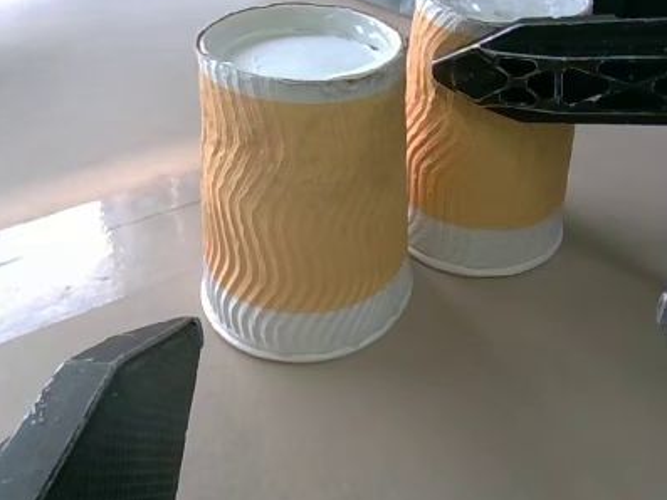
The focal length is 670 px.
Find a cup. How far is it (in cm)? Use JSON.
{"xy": [303, 126], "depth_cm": 16.9}
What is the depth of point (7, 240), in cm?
24.4
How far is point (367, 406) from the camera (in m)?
0.19
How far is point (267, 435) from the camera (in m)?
0.18
